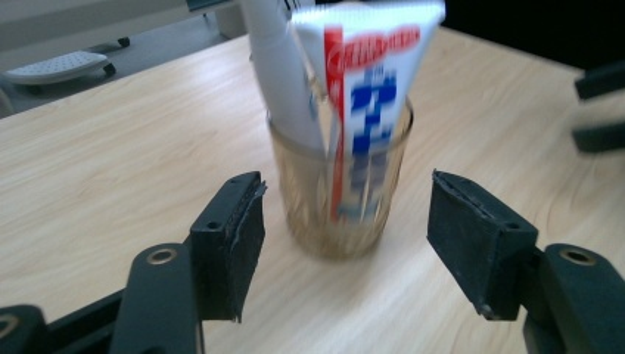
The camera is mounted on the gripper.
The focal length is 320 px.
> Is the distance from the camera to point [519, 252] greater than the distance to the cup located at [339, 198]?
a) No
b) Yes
a) No
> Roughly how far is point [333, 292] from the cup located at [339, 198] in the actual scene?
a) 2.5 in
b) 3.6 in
a) 2.5 in
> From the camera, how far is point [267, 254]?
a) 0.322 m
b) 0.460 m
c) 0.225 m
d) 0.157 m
c) 0.225 m
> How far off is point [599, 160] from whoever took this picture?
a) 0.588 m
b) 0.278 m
b) 0.278 m
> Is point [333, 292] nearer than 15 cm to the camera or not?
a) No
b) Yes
a) No
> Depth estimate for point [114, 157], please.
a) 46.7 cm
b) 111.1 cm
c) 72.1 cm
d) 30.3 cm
d) 30.3 cm
